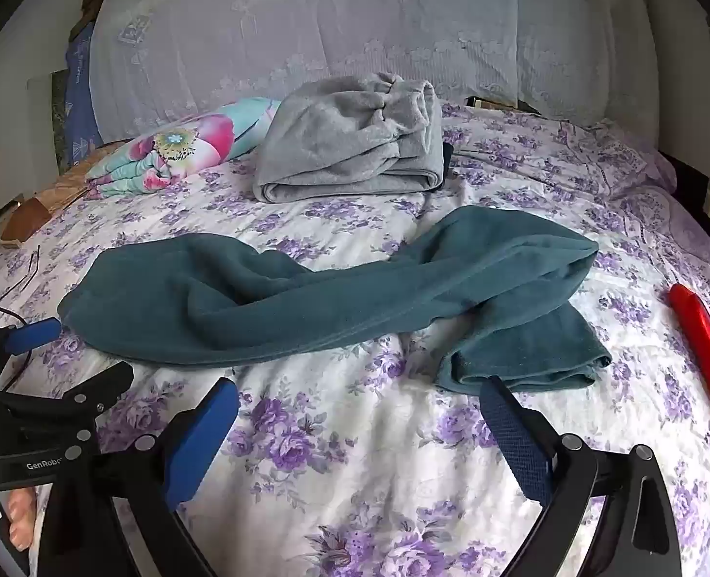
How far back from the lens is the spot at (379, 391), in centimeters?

15.2

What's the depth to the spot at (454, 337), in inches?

7.0

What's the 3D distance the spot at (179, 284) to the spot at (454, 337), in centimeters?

21.5

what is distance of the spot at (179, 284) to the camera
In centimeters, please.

21.9

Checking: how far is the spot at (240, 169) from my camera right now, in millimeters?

512

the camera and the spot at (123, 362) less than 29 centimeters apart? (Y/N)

Y.

